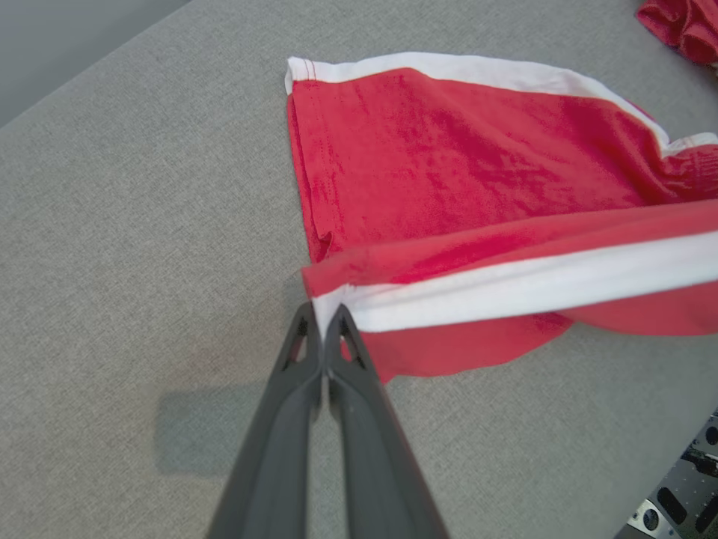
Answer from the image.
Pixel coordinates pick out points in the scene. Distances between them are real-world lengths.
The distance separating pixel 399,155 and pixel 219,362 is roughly 0.17 m.
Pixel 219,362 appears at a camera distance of 0.21 m.
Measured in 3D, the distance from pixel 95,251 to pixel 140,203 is 0.04 m.
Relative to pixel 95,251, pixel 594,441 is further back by 0.05 m.
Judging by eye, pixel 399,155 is 0.24 m from the camera.
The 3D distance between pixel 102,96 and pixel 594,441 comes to 0.41 m.
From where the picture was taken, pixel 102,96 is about 0.23 m away.
